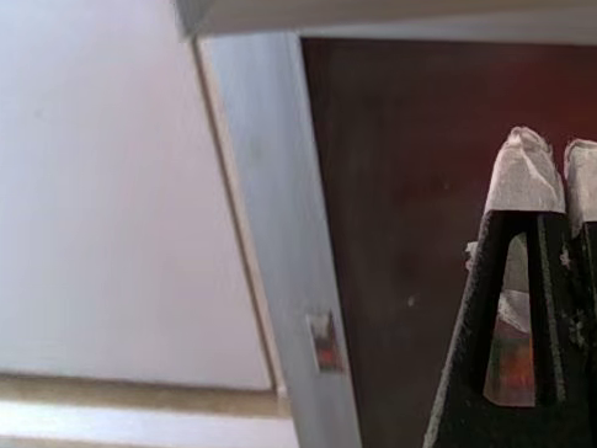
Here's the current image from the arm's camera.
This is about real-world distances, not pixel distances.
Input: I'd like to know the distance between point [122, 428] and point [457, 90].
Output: Approx. 37.7 inches
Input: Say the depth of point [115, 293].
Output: Approx. 47.2 inches
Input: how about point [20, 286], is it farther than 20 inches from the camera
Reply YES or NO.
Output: YES
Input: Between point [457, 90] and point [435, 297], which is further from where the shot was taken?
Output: Point [435, 297]
